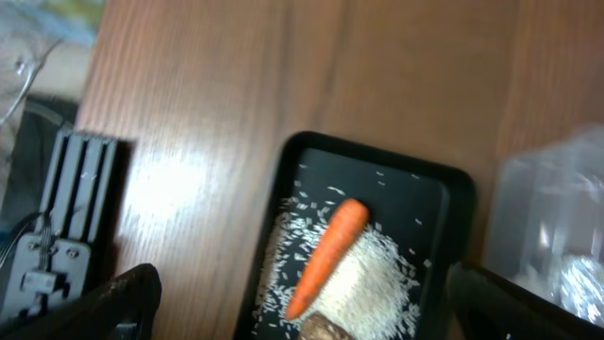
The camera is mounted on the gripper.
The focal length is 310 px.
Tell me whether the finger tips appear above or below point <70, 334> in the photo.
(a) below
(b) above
(b) above
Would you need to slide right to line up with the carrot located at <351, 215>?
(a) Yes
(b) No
(a) Yes
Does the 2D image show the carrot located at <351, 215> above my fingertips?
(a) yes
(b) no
(a) yes
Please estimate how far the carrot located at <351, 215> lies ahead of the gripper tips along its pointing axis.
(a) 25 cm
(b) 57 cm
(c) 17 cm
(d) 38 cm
(c) 17 cm
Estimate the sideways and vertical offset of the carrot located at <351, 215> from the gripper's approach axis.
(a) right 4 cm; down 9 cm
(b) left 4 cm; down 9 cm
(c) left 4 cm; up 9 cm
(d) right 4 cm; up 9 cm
(a) right 4 cm; down 9 cm
